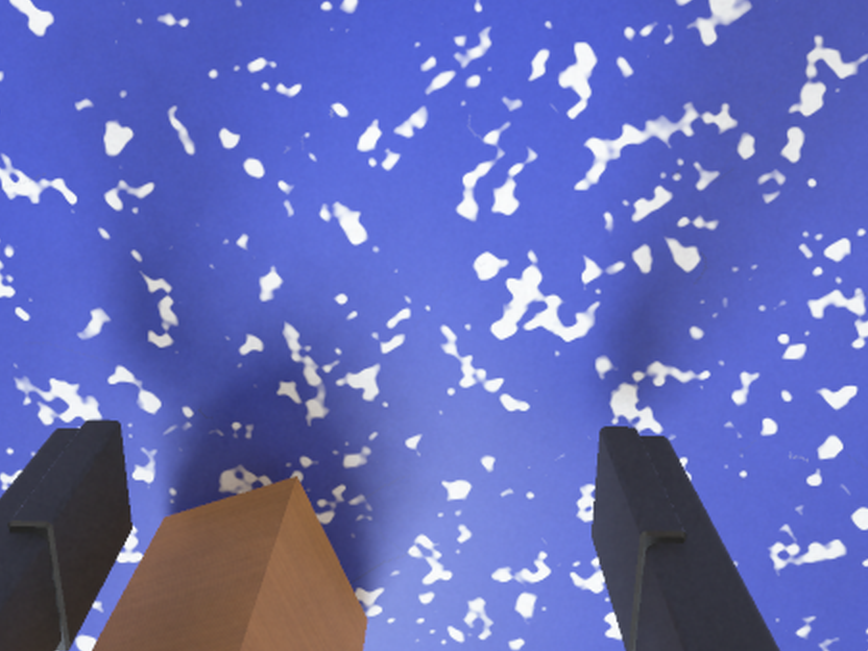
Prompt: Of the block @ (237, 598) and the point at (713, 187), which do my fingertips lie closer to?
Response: the block @ (237, 598)

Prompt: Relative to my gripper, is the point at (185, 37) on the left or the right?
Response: left

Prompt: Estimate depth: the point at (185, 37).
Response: 5 in

